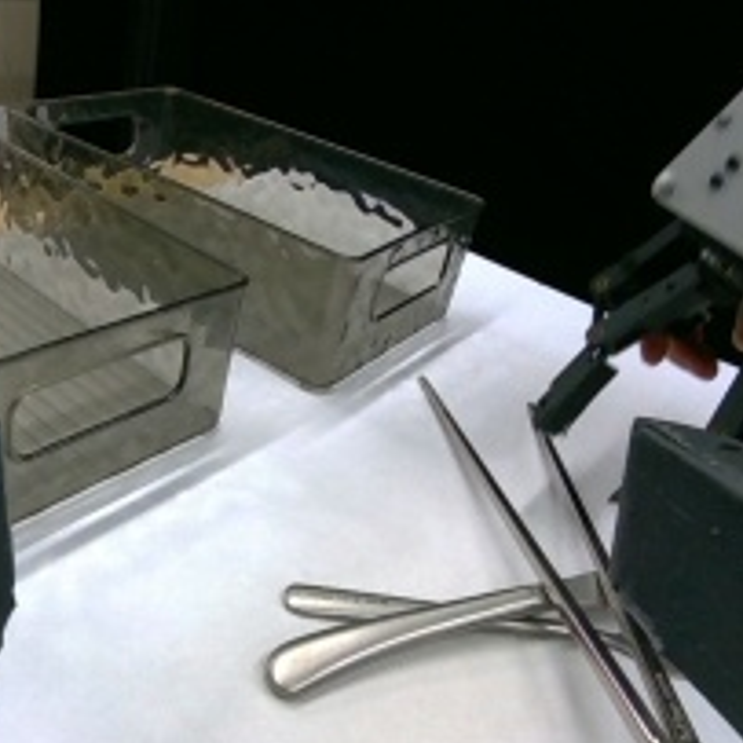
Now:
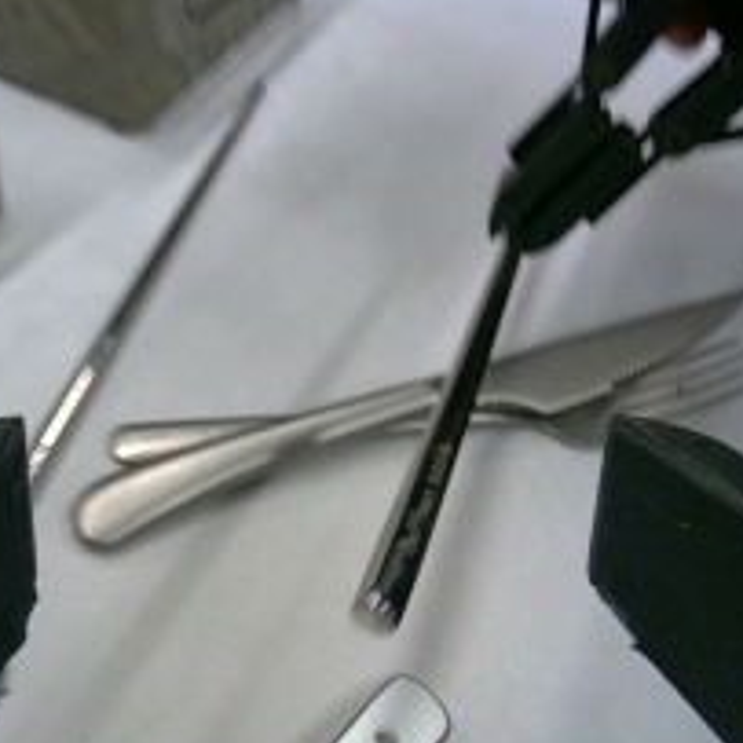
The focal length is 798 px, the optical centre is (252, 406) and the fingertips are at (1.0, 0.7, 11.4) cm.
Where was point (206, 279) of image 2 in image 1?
[364, 497]
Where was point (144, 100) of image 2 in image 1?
[329, 368]
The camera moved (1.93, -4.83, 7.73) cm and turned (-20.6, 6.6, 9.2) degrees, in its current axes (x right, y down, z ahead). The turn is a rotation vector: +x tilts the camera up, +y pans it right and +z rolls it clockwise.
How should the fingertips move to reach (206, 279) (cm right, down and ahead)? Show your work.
Same point in image 1: (364, 497)
Lens distortion: small
Corrected for the turn = (364, 497) rotated by (20.6, -6.6, -9.2) degrees = (262, 195)
Parallax in y = 195 − 279 = -84 px
Pixels from centre = 195 − 406 = -211 px
Depth = (focal length × move down − pixels from centre × move ahead) / parallax = (798 × (-4.83) − (-211) × 7.73) / (-84) = (-3854.34 − (-1631.03)) / (-84) = -2223.31 / (-84) = 26.5 cm
Right of the camera = (x − centre x) × depth / focal length = (206 − 252) × 26.5 / 798 = -1.5 cm
Down from the camera = (y − centre y) × depth / focal length = (279 − 406) × 26.5 / 798 = -4.2 cm
From the fingertips = (right, down, depth) − fingertips = (-1.5, -4.2, 26.5) − (1.0, 0.7, 11.4) = (-2.5, -4.9, 15.1) cm
Would closing now pinch that exact spot? no
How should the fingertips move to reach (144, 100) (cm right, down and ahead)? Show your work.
Same point in image 1: (329, 368)
Lens distortion: small
Corrected for the turn = (329, 368) rotated by (20.6, -6.6, -9.2) degrees = (207, 58)
Parallax in x = 207 − 144 = 63 px
Pixels from centre = 207 − 252 = -45 px
Depth = (focal length × move right − pixels from centre × move ahead) / parallax = (798 × 1.93 − (-45) × 7.73) / 63 = (1540.14 − (-347.85)) / 63 = 1887.99 / 63 = 30.0 cm
Right of the camera = (x − centre x) × depth / focal length = (144 − 252) × 30.0 / 798 = -4.1 cm
Down from the camera = (y − centre y) × depth / focal length = (100 − 406) × 30.0 / 798 = -11.5 cm
From the fingertips = (right, down, depth) − fingertips = (-4.1, -11.5, 30.0) − (1.0, 0.7, 11.4) = (-5.1, -12.2, 18.6) cm
Would closing now pinch that exact spot? no
